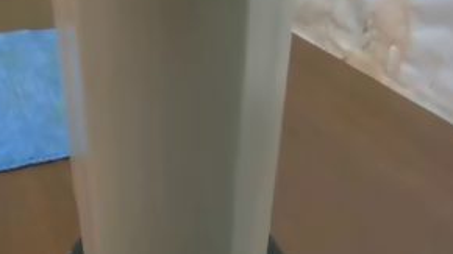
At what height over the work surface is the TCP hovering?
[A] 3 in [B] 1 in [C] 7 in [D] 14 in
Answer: C
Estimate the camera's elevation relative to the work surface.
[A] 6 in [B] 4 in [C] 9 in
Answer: C
